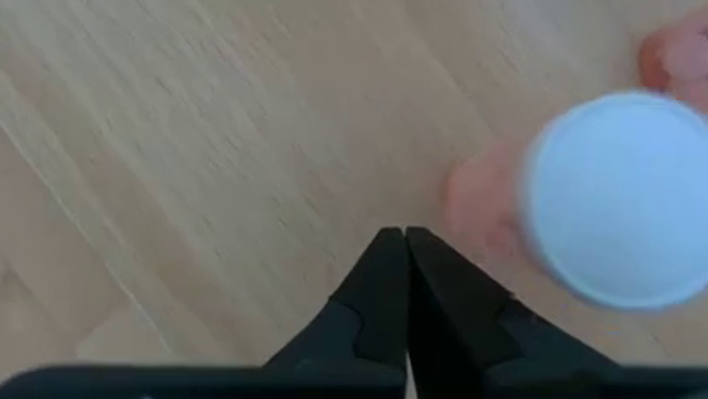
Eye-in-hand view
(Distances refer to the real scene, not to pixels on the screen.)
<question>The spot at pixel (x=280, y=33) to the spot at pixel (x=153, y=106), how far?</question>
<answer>About 33 mm apart.</answer>
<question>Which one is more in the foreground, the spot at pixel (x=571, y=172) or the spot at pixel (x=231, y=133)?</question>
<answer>The spot at pixel (x=571, y=172) is in front.</answer>
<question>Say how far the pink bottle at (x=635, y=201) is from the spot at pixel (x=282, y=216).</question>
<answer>About 77 mm apart.</answer>
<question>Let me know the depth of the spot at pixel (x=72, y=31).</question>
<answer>The depth is 122 mm.</answer>
